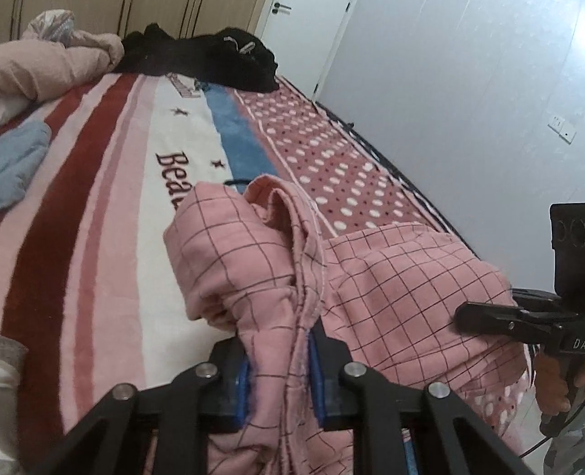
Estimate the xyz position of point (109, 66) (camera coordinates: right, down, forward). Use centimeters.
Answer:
(-60.8, -58.9, 66.0)

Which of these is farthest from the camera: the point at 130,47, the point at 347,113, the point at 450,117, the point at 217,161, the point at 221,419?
the point at 347,113

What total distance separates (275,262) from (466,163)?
1.83 metres

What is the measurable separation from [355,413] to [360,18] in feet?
9.64

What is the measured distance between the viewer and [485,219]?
1.41 m

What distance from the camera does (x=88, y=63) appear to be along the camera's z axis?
21.45 inches

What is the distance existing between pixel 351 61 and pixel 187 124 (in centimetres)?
237.7

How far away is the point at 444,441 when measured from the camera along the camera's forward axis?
0.147 feet

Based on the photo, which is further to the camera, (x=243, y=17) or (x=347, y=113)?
(x=347, y=113)

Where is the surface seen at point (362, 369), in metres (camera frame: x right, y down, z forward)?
(0.022, 0.040, 0.077)

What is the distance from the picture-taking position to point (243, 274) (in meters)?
0.10

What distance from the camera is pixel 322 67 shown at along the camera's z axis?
8.175ft

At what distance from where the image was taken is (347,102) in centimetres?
237.1

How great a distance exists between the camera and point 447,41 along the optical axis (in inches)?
53.45

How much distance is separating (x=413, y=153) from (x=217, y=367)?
2.08 metres

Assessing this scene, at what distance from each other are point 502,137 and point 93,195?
72.77 inches

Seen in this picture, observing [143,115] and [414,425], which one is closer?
[414,425]

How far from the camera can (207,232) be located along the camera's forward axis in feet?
0.38

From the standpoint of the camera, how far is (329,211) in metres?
0.42

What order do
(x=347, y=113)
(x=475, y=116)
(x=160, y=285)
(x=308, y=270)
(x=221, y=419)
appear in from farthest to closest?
(x=347, y=113) → (x=475, y=116) → (x=160, y=285) → (x=308, y=270) → (x=221, y=419)

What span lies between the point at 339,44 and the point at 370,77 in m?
0.64

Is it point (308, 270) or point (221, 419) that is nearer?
point (221, 419)

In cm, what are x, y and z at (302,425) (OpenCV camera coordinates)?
(0.4, 6.9, 8.7)
